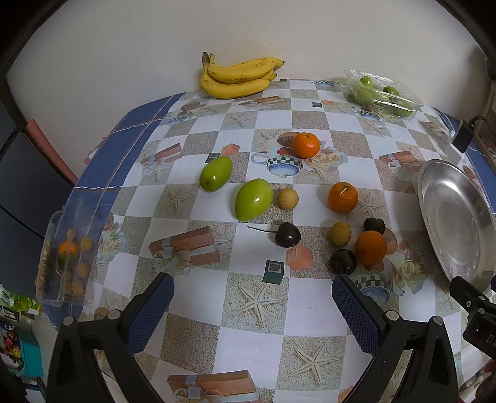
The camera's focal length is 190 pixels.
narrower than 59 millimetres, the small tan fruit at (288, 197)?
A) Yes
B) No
A) Yes
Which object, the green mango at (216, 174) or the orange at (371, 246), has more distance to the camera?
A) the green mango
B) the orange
A) the green mango
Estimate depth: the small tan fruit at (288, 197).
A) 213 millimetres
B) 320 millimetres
A) 213 millimetres
